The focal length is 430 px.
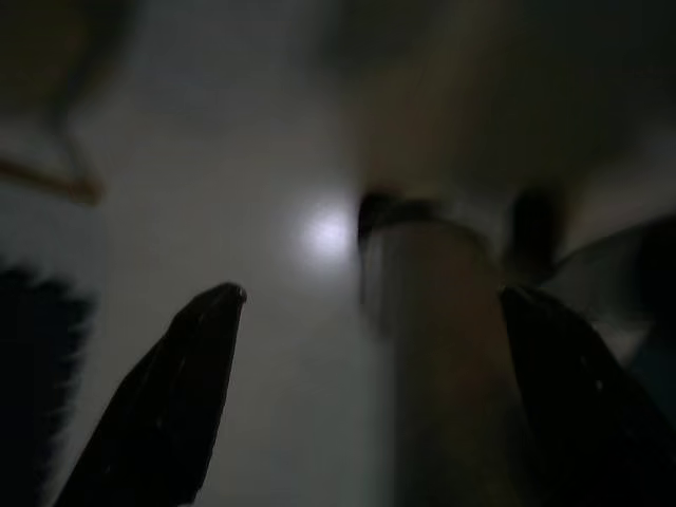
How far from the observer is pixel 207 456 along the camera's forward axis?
8.6 cm

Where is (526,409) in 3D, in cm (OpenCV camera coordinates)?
(4.1, 3.5, 9.5)

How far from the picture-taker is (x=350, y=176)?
1.942 feet

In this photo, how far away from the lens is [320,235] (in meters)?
0.601

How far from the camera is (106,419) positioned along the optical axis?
0.070 meters

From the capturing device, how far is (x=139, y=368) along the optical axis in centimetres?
7.7

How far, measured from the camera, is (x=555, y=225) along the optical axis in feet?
2.096

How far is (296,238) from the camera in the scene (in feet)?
1.972

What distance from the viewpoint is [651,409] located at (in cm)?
6.9

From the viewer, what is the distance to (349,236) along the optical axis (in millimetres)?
606
